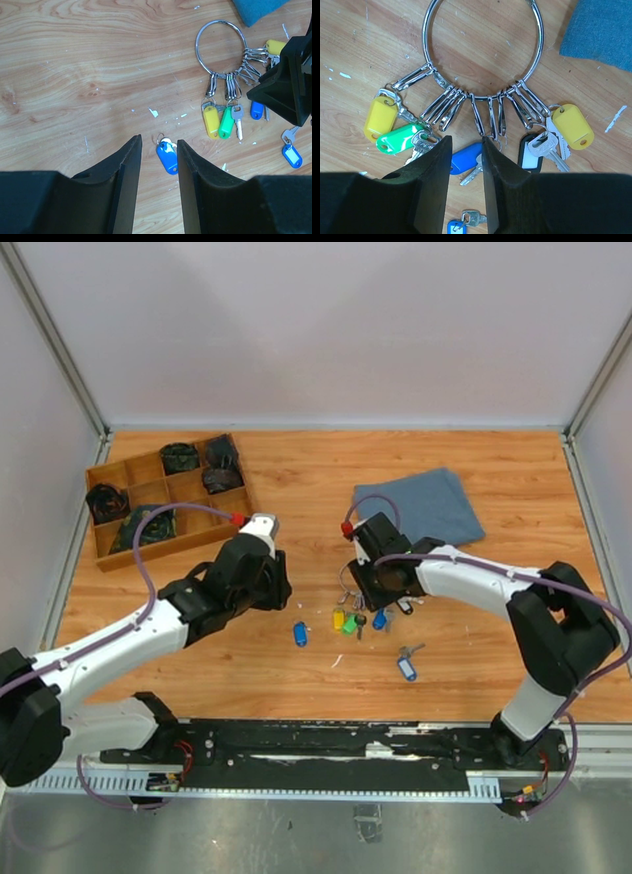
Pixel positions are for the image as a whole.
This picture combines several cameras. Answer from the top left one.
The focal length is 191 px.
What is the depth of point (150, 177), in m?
0.256
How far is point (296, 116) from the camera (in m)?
0.212
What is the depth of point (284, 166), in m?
0.311
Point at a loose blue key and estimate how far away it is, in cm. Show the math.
Position in the image: (167, 157)
Opposite edges: (165, 137), (167, 172)
Apparent size = √((167 - 165)² + (172 - 137)²) = 35 px
True size ≈ 4.8 cm
Distance from the camera = focal length · true size / apparent size = 191 · 4.8 / 35 = 26.2 cm
